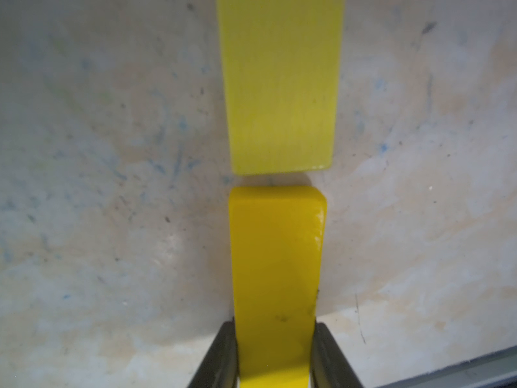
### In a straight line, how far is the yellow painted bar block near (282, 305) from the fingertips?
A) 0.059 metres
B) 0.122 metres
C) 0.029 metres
C

